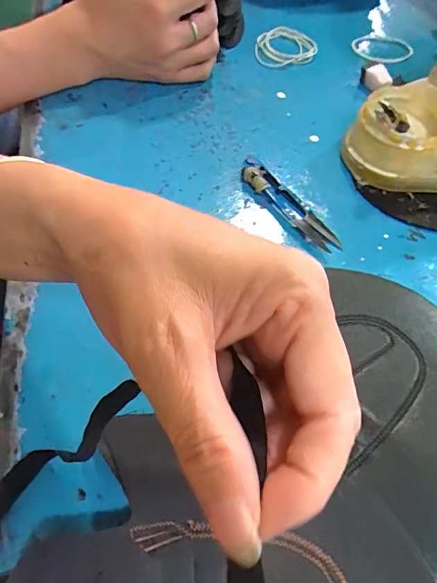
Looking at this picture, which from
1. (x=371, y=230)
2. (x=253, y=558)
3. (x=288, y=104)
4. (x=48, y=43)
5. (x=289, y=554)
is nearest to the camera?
(x=253, y=558)

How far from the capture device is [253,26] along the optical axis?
0.48m

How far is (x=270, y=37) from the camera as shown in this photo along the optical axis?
0.47 meters

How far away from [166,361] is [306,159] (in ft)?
0.99

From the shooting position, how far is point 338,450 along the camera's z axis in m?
0.11

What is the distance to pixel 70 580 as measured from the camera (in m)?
0.18

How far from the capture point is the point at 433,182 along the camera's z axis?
339 millimetres

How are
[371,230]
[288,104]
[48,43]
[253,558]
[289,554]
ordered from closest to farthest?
[253,558] → [289,554] → [371,230] → [48,43] → [288,104]

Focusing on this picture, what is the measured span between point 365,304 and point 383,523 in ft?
0.43

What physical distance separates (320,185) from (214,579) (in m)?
0.28

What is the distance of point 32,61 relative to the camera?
0.35 meters

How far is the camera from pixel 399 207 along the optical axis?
0.34 meters

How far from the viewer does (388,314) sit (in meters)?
0.28

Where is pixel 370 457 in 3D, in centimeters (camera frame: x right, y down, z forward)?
(8.2, 8.9, 22.6)

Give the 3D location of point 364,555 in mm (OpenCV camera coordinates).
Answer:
(69, 124, 197)

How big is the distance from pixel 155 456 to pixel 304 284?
143 millimetres

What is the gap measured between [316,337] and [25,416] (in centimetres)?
19.2

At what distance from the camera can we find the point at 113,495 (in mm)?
221

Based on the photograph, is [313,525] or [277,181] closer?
[313,525]

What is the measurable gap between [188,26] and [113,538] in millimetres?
397

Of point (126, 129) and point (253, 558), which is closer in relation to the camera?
point (253, 558)

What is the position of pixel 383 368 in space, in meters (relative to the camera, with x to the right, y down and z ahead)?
(0.101, 0.047, 0.255)

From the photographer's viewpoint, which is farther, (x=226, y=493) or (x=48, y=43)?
(x=48, y=43)
